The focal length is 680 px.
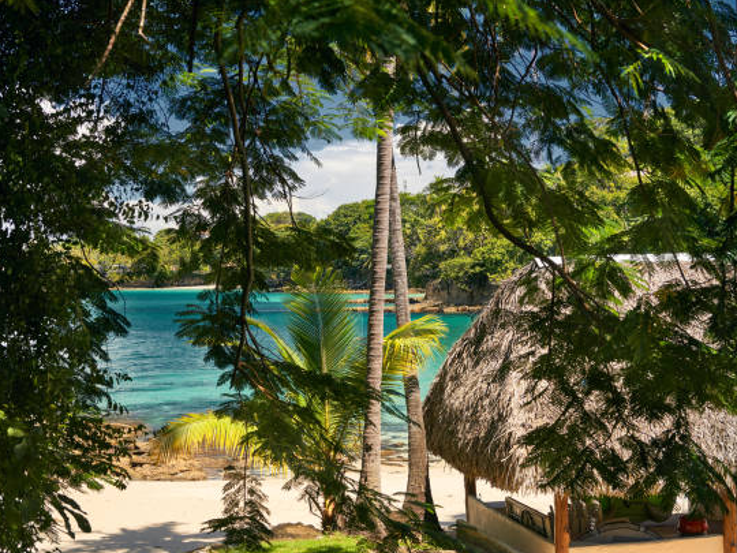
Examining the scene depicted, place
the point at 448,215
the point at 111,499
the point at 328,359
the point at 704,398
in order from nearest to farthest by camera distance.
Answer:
the point at 704,398, the point at 448,215, the point at 328,359, the point at 111,499

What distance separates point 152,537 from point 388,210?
18.0 ft

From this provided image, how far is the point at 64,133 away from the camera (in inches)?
132

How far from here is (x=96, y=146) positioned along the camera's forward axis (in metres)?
3.52

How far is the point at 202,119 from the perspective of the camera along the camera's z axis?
3.81 metres

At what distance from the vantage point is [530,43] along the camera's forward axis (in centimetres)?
323

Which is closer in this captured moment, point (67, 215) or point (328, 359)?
point (67, 215)

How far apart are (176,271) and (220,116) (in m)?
0.92

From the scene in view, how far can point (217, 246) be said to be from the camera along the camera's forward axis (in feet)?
12.1

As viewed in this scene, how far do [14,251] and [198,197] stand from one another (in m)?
1.01

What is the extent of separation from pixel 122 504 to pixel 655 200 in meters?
10.7

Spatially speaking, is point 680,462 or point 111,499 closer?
point 680,462

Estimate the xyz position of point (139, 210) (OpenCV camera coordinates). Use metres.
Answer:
(-1.31, -0.38, 3.88)

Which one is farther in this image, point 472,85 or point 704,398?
point 472,85

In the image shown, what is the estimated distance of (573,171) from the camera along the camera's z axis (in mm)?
3456

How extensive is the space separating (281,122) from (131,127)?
0.84 m

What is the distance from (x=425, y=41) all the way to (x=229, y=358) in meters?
2.27

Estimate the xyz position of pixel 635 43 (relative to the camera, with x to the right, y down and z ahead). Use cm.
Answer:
(96, -84, 244)

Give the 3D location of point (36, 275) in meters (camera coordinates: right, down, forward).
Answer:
(-1.44, -0.01, 2.93)

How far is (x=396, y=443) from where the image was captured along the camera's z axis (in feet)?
56.8

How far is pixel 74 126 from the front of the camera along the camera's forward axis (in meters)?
3.41

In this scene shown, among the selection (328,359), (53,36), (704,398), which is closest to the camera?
(704,398)

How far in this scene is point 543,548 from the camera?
662 centimetres
